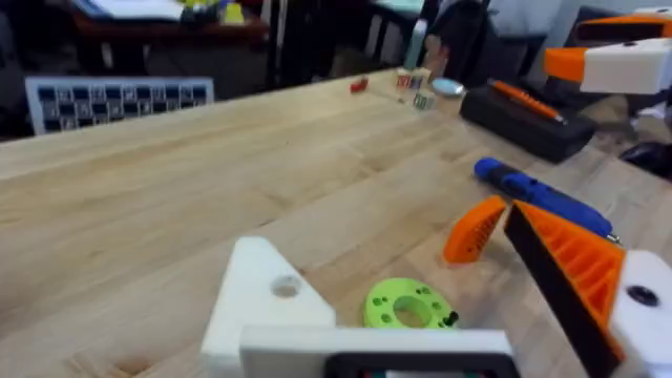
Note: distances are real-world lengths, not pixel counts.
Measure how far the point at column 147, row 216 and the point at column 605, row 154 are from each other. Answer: Around 88.9 centimeters, point to point.
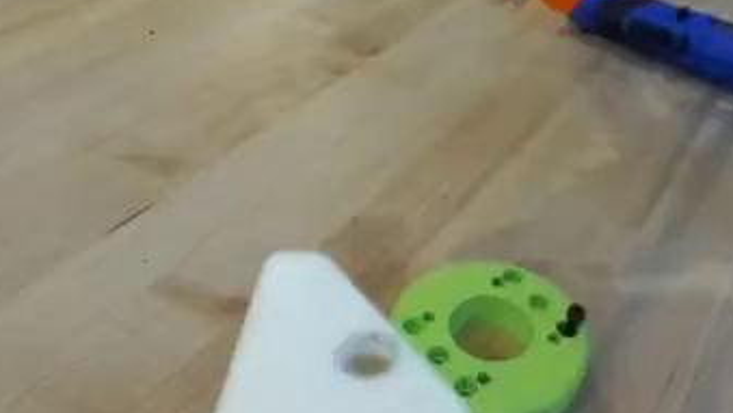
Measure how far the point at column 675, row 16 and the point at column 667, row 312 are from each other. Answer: Around 27.2 centimeters, point to point.
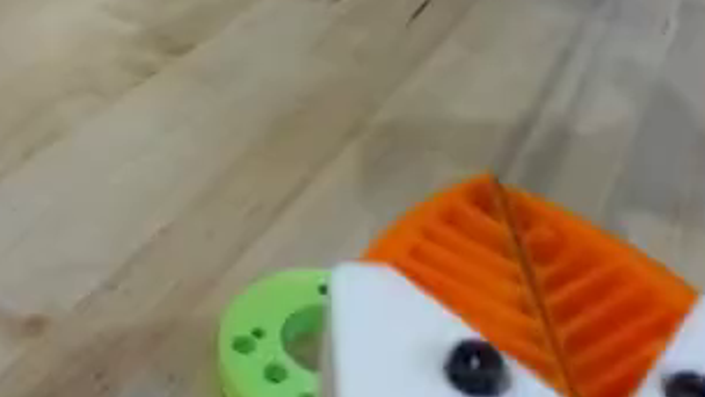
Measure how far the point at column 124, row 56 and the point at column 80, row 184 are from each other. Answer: Around 13.9 centimeters, point to point.
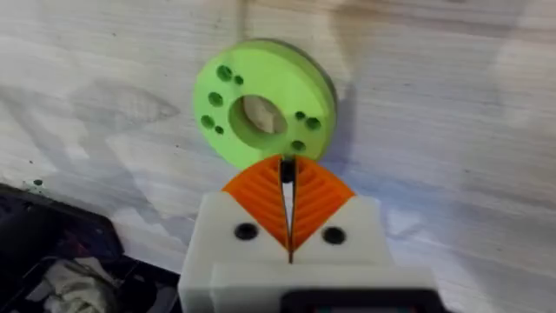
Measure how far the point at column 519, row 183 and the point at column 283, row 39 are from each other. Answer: Around 16.2 centimeters, point to point.
